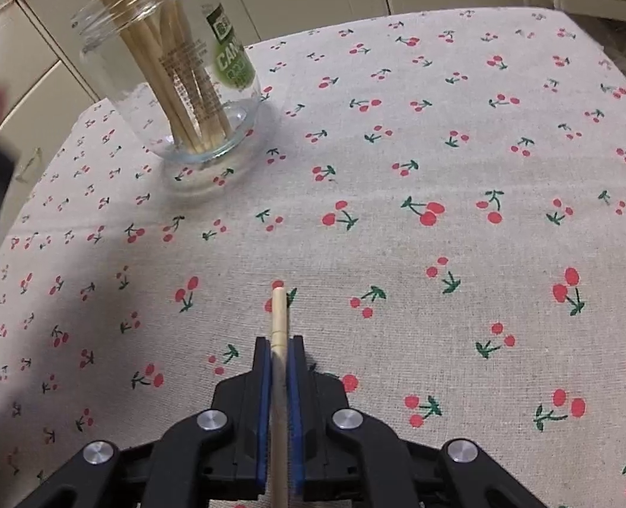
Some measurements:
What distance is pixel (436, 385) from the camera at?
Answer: 10.8 cm
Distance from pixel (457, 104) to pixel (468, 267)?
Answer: 10.0 cm
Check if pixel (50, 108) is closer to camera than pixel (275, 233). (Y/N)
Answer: N
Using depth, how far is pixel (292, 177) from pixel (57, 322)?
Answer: 16.0 cm
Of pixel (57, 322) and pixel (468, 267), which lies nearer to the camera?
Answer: pixel (468, 267)
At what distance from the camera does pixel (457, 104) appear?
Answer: 17.3 cm
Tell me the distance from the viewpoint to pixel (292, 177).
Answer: 18.0 cm
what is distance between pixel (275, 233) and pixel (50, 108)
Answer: 130.9 cm
